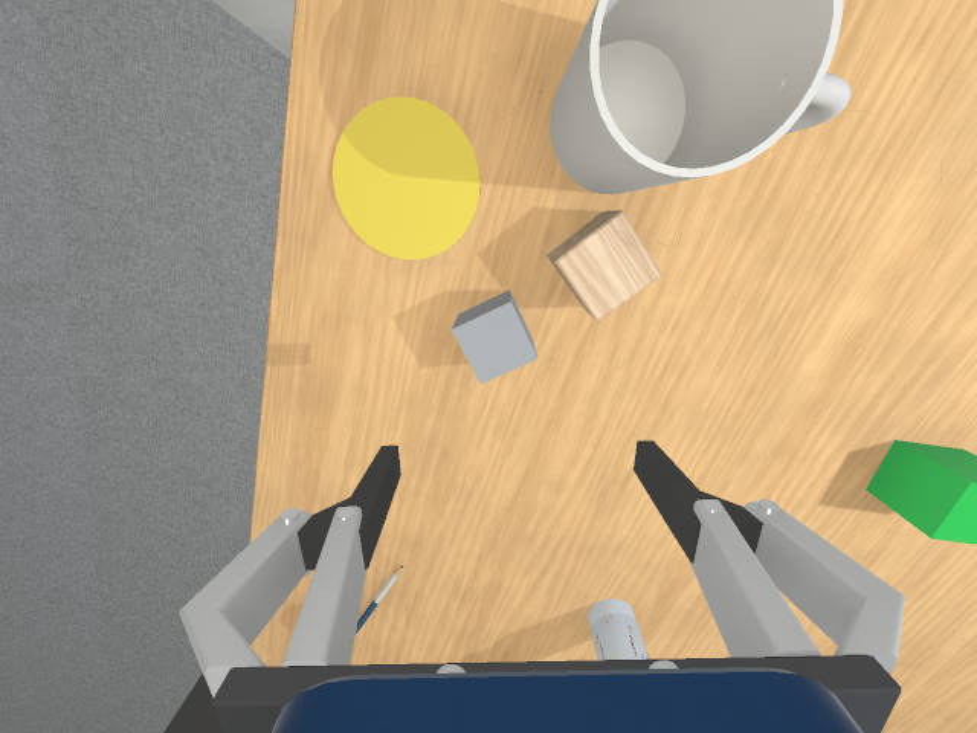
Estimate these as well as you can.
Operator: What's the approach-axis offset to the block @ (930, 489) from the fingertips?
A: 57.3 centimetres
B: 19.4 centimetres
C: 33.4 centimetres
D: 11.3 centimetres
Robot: D
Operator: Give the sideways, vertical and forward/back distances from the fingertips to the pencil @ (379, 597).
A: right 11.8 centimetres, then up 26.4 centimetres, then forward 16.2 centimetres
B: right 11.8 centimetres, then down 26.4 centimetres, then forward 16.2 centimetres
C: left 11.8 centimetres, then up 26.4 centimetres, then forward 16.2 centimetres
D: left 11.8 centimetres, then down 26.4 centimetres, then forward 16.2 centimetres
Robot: D
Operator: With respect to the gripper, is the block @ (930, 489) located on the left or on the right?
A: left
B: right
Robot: B
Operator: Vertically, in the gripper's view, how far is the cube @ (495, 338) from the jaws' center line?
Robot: Up 1.4 centimetres
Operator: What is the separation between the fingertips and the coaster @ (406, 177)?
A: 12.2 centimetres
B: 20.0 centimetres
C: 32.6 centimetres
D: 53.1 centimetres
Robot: B
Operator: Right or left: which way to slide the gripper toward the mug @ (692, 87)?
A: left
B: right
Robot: B
